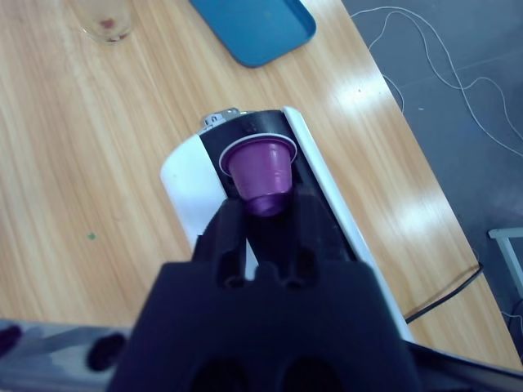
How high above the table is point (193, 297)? 273 mm
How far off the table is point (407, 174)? 0 mm
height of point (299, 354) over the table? 287 mm
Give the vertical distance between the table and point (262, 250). 223 mm
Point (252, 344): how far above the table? 284 mm
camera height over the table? 332 mm
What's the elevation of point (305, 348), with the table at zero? 287 mm
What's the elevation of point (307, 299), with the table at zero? 280 mm
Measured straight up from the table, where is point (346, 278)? 279 mm
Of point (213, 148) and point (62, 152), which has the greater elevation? point (213, 148)
